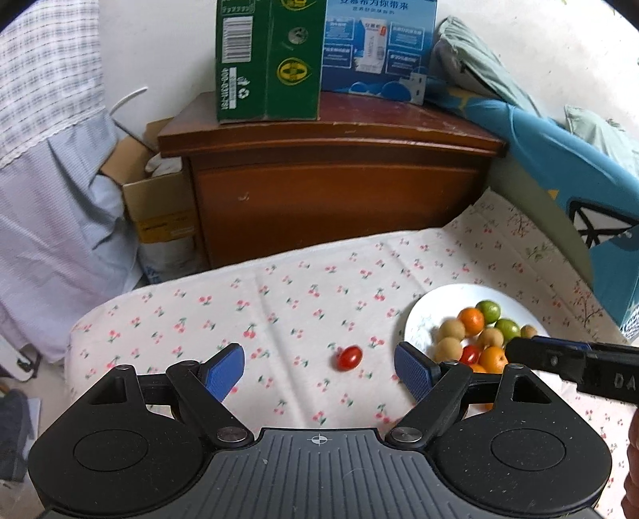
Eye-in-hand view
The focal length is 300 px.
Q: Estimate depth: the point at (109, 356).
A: 250 mm.
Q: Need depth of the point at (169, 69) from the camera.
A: 523 mm.
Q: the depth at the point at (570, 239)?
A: 292 mm.
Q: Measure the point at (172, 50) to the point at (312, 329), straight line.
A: 710 mm.
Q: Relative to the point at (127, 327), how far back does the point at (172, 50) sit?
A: 211 mm.
